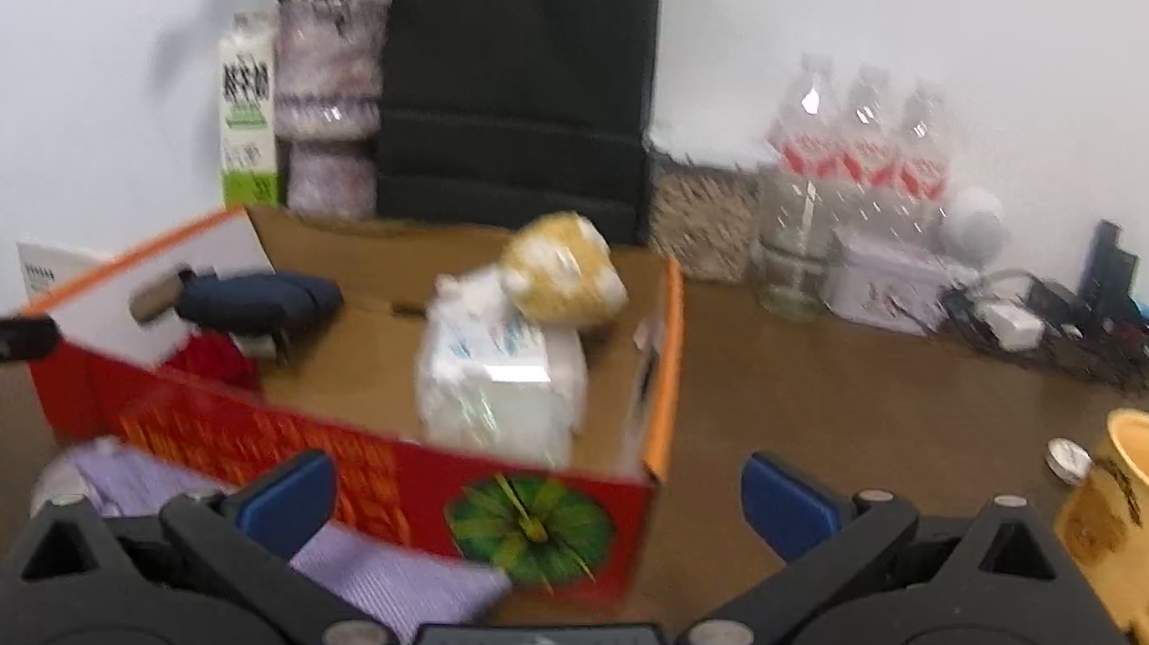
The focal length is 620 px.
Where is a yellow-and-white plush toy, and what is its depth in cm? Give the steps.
Location: (560, 276)
Edge pixels: (533, 222), (586, 328)
Size in pixels = √((586 - 533)² + (328 - 222)²) = 119 px
Real size ≈ 6.2 cm
Depth = focal length × real size / size in pixels = 620 × 6.2 / 119 = 32.3 cm
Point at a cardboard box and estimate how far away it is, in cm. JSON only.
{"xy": [341, 397], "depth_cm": 34.8}
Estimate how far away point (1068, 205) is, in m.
0.52
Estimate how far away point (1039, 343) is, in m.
0.48
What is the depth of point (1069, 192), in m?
0.51
